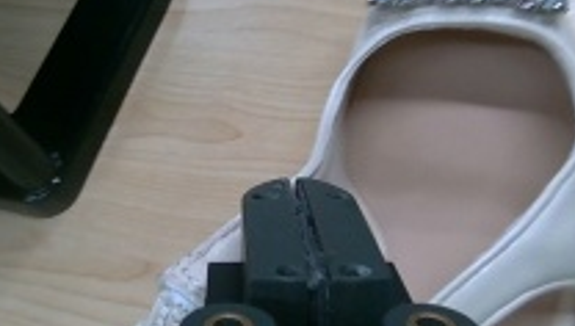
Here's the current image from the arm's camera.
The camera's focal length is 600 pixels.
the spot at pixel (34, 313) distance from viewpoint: 0.201 m
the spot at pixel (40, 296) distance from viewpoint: 0.204 m
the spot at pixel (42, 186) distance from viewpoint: 0.215 m
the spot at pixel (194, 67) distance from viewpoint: 0.247 m
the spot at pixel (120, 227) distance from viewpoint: 0.212 m
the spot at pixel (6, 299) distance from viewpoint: 0.207 m
